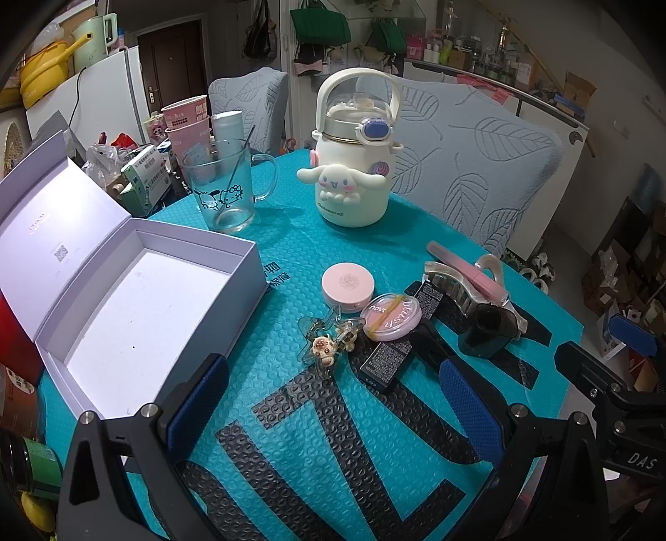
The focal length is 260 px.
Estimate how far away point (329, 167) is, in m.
0.249
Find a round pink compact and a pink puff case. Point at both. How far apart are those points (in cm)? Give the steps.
Round pink compact: at (349, 287), depth ~ 23.6 cm
Pink puff case: at (391, 318), depth ~ 20.6 cm
Offset across the image ~ 4.2 cm
Depth offset = 23.6 - 20.6 = 3.0 cm
Total distance = sqrt(offset across the image**2 + depth offset**2) = sqrt(4.2**2 + 3.0**2) = 5.2 cm
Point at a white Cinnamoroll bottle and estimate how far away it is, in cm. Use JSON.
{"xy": [354, 167], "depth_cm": 24.9}
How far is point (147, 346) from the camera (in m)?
0.205
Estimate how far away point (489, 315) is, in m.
0.202
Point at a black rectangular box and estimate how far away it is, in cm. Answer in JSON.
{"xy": [385, 362], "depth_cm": 19.0}
